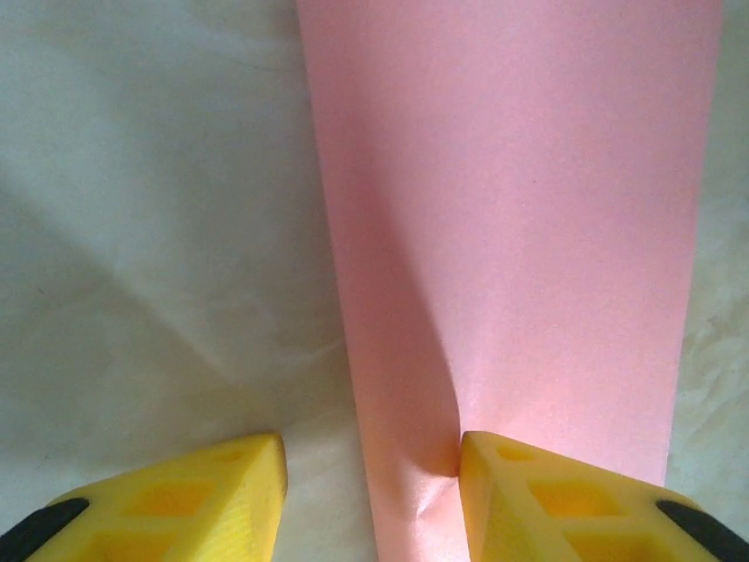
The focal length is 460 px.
The pink sheet located at (510, 146) is positioned to the gripper's right.
Only counting the approach direction, the pink sheet located at (510, 146) is forward of the fingertip plane by 0.024 m.
To line the gripper up with the pink sheet located at (510, 146) in its own frame, it must move 0.057 m up.
